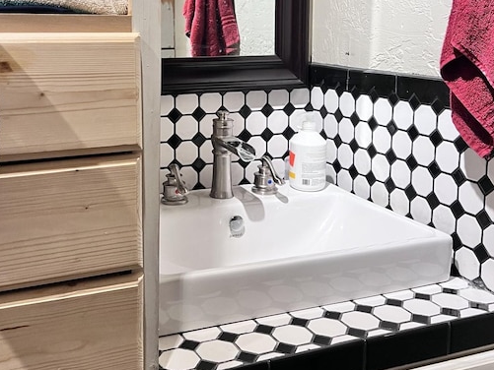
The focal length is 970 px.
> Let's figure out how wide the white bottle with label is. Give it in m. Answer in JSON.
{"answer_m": 0.08}
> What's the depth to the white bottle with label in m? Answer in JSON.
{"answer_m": 2.01}
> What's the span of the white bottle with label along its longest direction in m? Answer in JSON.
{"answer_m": 0.16}
